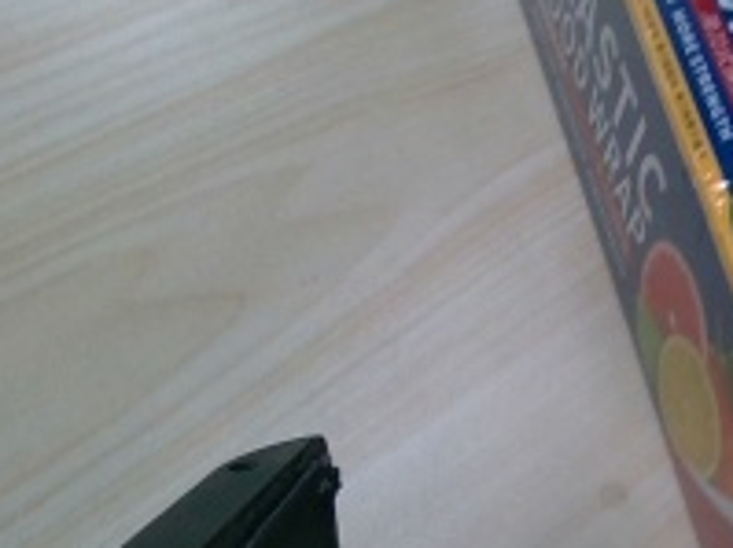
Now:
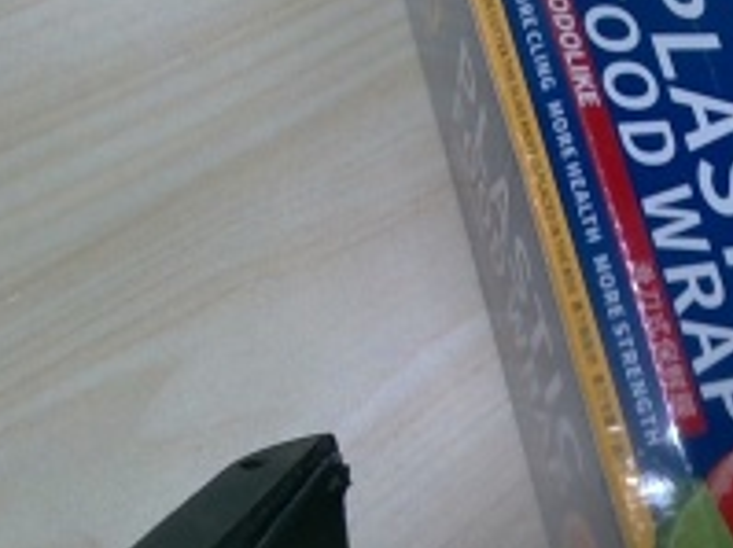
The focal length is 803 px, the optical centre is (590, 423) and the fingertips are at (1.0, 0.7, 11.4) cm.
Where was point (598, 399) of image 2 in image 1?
[680, 110]
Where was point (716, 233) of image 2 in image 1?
out of view
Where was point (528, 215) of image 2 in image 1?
out of view
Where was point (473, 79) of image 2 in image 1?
out of view
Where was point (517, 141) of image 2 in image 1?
out of view
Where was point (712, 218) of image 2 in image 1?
out of view
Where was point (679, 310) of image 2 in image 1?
out of view
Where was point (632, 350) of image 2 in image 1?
[706, 73]
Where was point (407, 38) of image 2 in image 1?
out of view
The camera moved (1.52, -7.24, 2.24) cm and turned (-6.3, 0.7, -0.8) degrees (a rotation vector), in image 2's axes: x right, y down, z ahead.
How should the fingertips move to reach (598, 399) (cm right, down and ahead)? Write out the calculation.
Match in image 1: (680, 110)
Lens distortion: small
With the camera's turn undone = (680, 110) rotated by (6.3, -0.7, 0.8) degrees = (680, 5)
Parallax in y = 5 - 399 = -394 px
Pixels from centre = 5 - 423 = -418 px
Depth = (focal length × move down - pixels from centre × move ahead) / parallax = (803 × (-7.24) - (-418) × 2.24) / (-394) = (-5813.72 - (-936.32)) / (-394) = -4877.4 / (-394) = 12.4 cm
Right of the camera = (x - centre x) × depth / focal length = (598 - 590) × 12.4 / 803 = 0.1 cm
Down from the camera = (y - centre y) × depth / focal length = (399 - 423) × 12.4 / 803 = -0.4 cm
Offset = (right, down, depth) - fingertips = (0.1, -0.4, 12.4) - (1.0, 0.7, 11.4) = (-0.9, -1.1, 1.0) cm
Would closing now pinch that exact spot? maybe
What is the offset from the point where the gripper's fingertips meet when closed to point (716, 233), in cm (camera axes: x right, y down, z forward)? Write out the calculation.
Match in image 1: out of view, so can't triangulate
Estimated depth ≈ 13.2 cm
Right of the camera = (x - centre x) × depth / focal length = (716 - 590) × 13.2 / 803 = 2.1 cm
Down from the camera = (y - centre y) × depth / focal length = (233 - 423) × 13.2 / 803 = -3.1 cm
Offset = (right, down, depth) - fingertips = (2.1, -3.1, 13.2) - (1.0, 0.7, 11.4) = (1.1, -3.8, 1.8) cm
Would closing now pinch that exact spot? no
